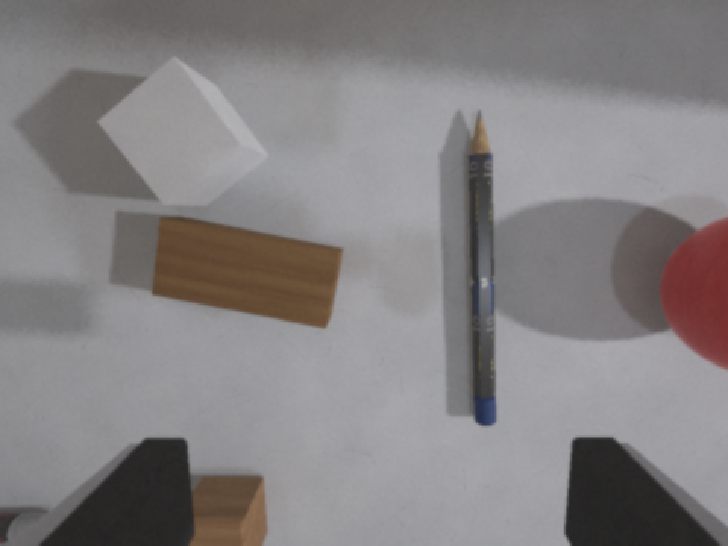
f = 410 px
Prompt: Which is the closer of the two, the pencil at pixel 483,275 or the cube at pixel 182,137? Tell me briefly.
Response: The cube, by the look of it.

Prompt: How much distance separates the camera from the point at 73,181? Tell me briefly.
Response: 17.4 cm from the camera.

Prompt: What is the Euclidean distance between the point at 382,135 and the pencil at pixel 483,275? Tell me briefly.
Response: Roughly 6.8 cm.

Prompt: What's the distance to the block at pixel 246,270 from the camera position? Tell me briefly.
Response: Close to 15.9 cm.

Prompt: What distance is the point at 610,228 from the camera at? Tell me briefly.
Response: Looks like 16.3 cm.

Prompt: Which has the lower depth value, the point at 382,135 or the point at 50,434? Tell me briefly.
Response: The point at 382,135 is nearer the lens.

